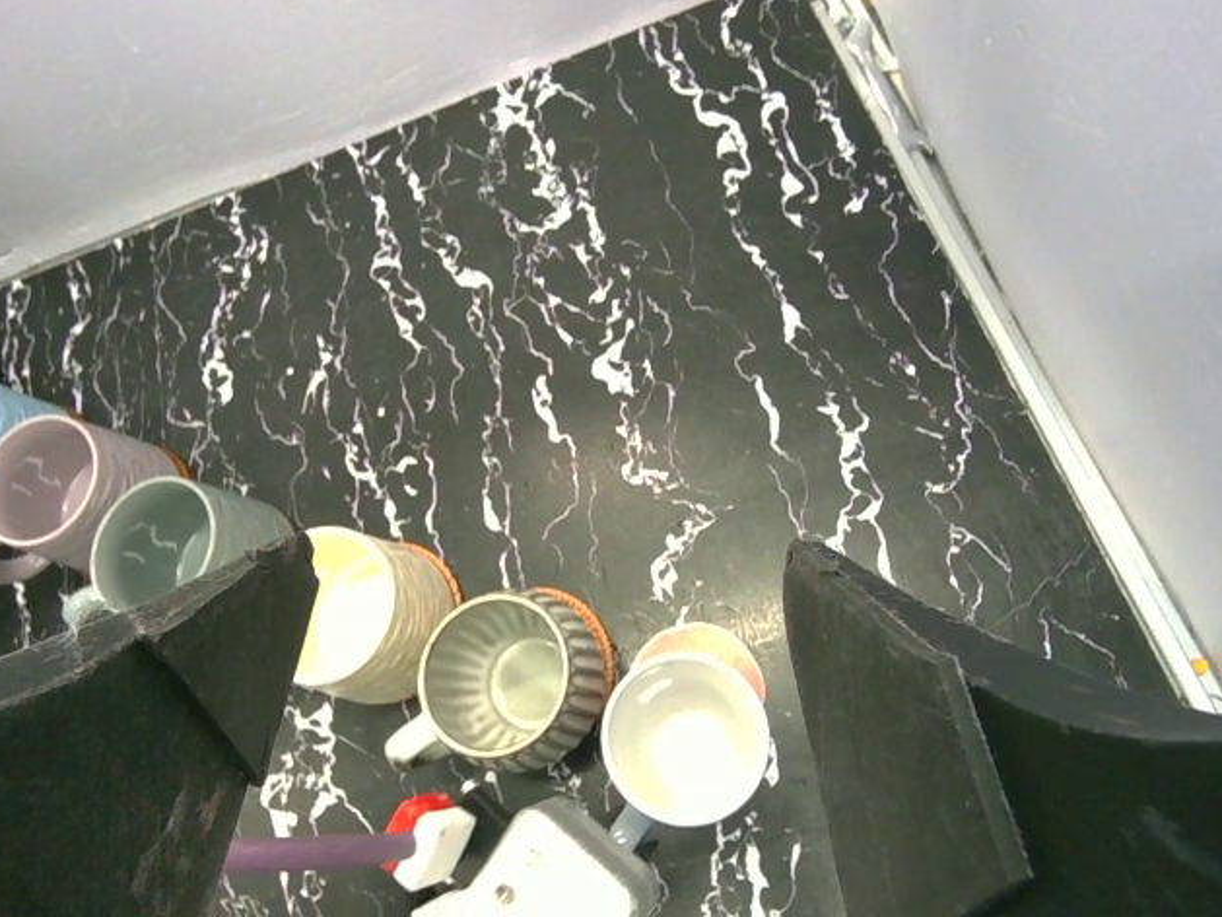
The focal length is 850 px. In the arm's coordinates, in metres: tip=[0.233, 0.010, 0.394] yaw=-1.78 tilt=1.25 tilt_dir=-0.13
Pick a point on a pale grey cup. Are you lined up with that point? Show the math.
Pale grey cup: at (513, 669)
Where the gripper would land if lowered straight down: (701, 693)
Gap right in the image ≈ -0.128 m
Gap up in the image ≈ 0.031 m
Image right, in the arm's axes = (cos(yaw), sin(yaw)) = (cos(-1.78), sin(-1.78)) = (-0.208, -0.978)
Image up, in the arm's axes = (-sin(yaw), cos(yaw)) = (0.978, -0.208)
Move = gap right × image right + gap up × image up = -0.128 × (-0.208, -0.978) + 0.031 × (0.978, -0.208) = (0.057, 0.119) m
Goal = tip + move = (0.233, 0.010) + (0.057, 0.119) = (0.290, 0.129) m
Distance to move = √(0.057² + 0.119²) = 0.132 m
Lined up (within 0.02 m)? 0.132 ≥ 0.02, so no
